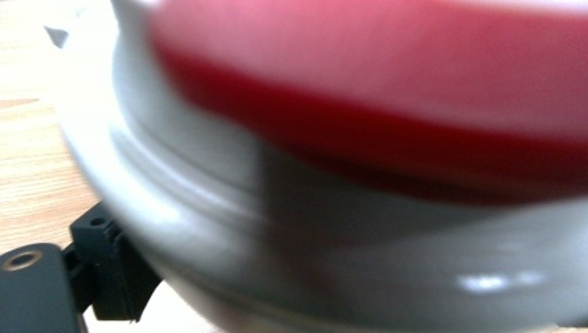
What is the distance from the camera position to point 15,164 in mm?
200

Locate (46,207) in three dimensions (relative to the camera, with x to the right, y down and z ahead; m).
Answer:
(-0.151, 0.025, 0.182)

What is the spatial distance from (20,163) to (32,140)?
0.020 metres

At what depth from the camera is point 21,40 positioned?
28.7cm

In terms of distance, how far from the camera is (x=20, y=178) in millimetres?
193

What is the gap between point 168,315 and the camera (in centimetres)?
14.8

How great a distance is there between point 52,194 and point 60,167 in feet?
0.073

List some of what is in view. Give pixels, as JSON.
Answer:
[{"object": "container", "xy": [322, 235]}]

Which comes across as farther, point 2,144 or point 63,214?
point 2,144

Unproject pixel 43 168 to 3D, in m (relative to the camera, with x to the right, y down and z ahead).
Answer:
(-0.167, 0.001, 0.199)

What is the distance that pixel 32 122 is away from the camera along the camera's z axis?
0.224 m

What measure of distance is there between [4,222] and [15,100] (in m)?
0.118

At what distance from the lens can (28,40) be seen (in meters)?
0.289

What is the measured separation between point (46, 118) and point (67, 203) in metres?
0.088

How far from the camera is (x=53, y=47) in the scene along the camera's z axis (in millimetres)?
284

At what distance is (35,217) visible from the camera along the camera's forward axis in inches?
6.97
